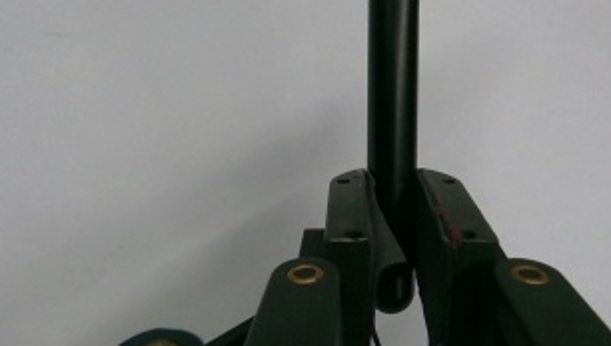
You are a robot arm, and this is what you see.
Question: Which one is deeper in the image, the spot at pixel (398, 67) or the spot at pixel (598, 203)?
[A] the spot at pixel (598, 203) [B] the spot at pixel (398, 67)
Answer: A

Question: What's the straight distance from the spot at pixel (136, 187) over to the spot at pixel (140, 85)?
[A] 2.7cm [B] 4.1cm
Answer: B

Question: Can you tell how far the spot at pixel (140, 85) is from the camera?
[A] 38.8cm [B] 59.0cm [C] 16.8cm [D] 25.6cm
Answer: C

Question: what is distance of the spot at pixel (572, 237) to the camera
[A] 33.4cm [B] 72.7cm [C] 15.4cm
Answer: C

